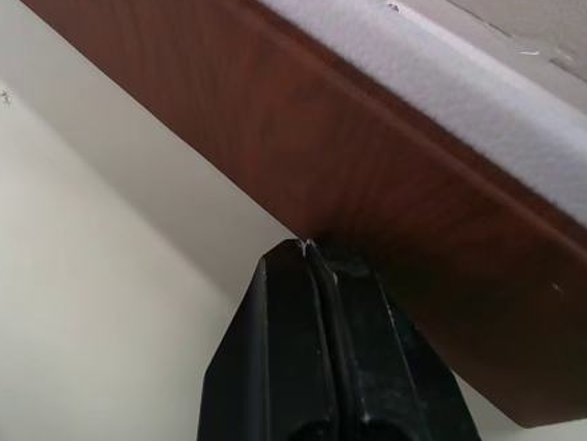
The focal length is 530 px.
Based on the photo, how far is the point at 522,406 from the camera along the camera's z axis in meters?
0.09

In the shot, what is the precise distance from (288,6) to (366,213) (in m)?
0.03

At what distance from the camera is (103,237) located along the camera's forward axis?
4.19 inches

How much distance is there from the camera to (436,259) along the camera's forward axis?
7.3 cm

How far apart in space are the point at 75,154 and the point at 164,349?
0.163 ft

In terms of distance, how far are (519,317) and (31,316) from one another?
0.278 feet

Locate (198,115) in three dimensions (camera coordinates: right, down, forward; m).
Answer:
(-0.019, -0.020, 0.100)

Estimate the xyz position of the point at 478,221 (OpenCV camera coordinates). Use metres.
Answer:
(0.021, 0.000, 0.062)

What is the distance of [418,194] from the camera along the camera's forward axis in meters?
0.07

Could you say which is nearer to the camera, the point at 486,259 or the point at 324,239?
the point at 486,259

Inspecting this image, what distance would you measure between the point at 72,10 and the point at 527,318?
10.7 cm

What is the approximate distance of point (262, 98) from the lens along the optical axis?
0.08 m

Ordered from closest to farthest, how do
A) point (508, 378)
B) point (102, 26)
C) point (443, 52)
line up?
point (443, 52) → point (508, 378) → point (102, 26)

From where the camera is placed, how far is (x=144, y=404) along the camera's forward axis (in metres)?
0.09

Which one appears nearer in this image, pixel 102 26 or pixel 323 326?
pixel 323 326

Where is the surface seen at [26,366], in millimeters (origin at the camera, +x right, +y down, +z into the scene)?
(-49, 27, 94)

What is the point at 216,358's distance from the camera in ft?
0.22

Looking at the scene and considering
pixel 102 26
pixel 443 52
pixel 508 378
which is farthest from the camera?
pixel 102 26

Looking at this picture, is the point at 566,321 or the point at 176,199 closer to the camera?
the point at 566,321

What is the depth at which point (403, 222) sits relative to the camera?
0.07 meters

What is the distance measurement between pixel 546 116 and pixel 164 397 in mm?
75

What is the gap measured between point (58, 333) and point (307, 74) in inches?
2.70

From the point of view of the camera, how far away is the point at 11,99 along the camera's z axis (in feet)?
0.40
